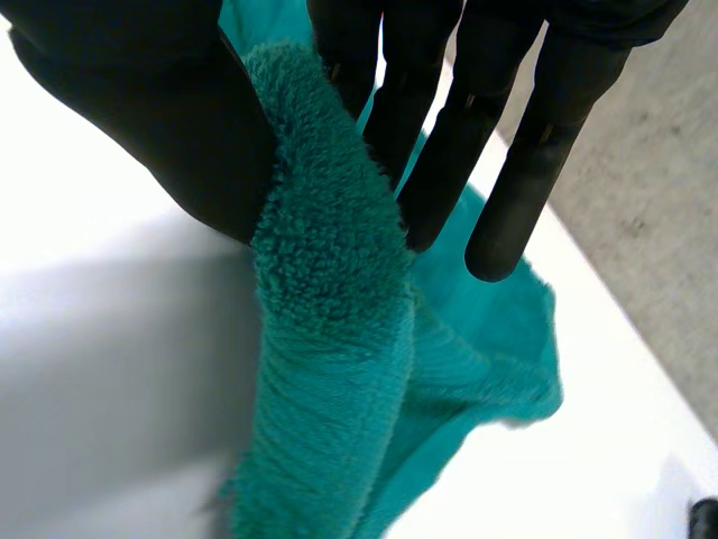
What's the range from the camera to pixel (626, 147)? about 55.8 cm
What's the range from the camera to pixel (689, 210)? about 52.5 cm
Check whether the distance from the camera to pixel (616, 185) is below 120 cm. yes
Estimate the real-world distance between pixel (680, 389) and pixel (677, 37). about 41.8 cm
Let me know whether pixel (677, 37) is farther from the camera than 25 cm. yes
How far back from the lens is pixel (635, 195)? about 56.1 cm
